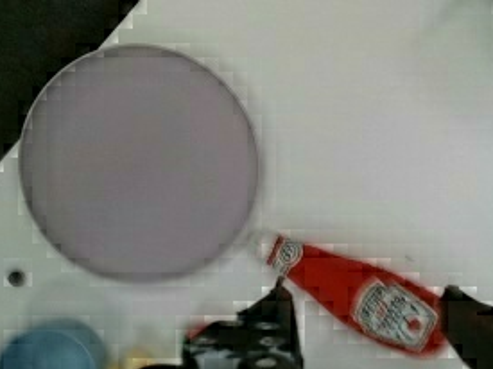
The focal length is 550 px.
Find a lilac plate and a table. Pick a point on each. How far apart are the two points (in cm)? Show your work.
Lilac plate: at (140, 162), depth ~ 59.7 cm
Table: at (411, 133), depth ~ 60.9 cm
Gap in the image plane ~ 29.6 cm
Depth gap = 60.9 - 59.7 = 1.2 cm
Total distance = sqrt(gap in the image plane**2 + depth gap**2) = sqrt(29.6**2 + 1.2**2) = 29.6 cm
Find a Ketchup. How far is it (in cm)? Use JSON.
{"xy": [359, 296], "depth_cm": 57.3}
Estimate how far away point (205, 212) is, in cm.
59.9
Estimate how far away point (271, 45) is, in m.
0.605
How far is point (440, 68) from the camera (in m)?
0.613
